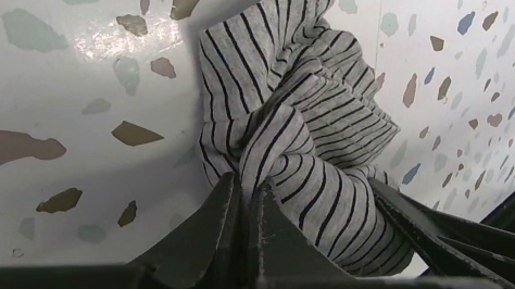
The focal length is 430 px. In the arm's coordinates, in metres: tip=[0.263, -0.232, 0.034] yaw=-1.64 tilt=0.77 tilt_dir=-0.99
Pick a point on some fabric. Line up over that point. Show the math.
Fabric: pixel (294, 120)
Where the gripper would land: (229, 168)
Offset right in the image ≈ 0.020 m
Offset up in the image ≈ 0.019 m
Image right, in the arm's axes = (cos(yaw), sin(yaw)) = (cos(-1.64), sin(-1.64)) = (-0.069, -0.998)
Image up, in the arm's axes = (-sin(yaw), cos(yaw)) = (0.998, -0.069)
Move = offset right × image right + offset up × image up = 0.020 × (-0.069, -0.998) + 0.019 × (0.998, -0.069) = (0.018, -0.021) m
Goal = tip + move = (0.263, -0.232) + (0.018, -0.021) = (0.281, -0.253) m
Distance to move = √(0.018² + (-0.021)²) = 0.028 m
Lined up to begin with (within 0.02 m)? 0.028 ≥ 0.02, so no
